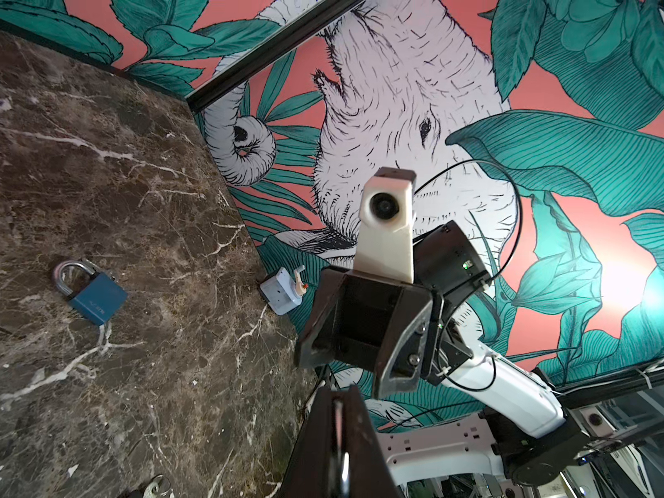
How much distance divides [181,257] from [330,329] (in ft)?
1.182

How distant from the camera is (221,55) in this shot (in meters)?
0.619

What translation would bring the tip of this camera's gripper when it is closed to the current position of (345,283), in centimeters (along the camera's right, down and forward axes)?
(1.0, -2.3, 12.3)

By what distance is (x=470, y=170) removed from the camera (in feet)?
2.078

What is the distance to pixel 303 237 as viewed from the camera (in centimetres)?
74.6

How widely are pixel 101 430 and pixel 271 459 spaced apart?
282 mm

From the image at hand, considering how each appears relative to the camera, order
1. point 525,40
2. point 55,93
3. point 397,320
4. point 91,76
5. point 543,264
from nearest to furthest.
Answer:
1. point 397,320
2. point 55,93
3. point 91,76
4. point 525,40
5. point 543,264

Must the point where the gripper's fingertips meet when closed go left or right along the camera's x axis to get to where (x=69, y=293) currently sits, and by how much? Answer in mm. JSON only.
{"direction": "left", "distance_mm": 272}

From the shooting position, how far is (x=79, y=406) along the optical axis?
0.278 m

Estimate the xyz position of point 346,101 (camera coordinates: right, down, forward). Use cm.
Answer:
(3.6, -33.0, 65.8)

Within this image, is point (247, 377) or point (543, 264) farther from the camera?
point (543, 264)

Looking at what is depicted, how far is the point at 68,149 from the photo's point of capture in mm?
359

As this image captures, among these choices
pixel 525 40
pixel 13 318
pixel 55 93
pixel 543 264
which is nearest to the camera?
pixel 13 318

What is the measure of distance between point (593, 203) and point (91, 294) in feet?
2.918

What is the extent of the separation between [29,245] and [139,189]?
171 millimetres

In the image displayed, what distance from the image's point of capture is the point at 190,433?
0.370 m

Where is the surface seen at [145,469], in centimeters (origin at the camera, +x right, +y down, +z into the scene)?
(-20.0, 22.0, 31.0)

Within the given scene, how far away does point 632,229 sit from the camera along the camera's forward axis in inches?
23.37

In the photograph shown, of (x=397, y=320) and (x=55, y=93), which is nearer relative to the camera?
(x=397, y=320)

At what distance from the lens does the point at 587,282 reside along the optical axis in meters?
0.638

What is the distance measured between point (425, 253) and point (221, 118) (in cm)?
66.6

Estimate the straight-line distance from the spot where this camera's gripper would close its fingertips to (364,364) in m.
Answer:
0.131

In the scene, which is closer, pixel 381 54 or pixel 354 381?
pixel 381 54

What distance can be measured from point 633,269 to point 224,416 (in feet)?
2.868

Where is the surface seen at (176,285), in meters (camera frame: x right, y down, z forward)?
(-0.238, 0.051, 0.434)

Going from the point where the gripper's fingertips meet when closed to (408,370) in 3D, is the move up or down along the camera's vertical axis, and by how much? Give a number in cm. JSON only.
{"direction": "down", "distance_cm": 3.1}

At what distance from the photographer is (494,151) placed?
61.6 cm
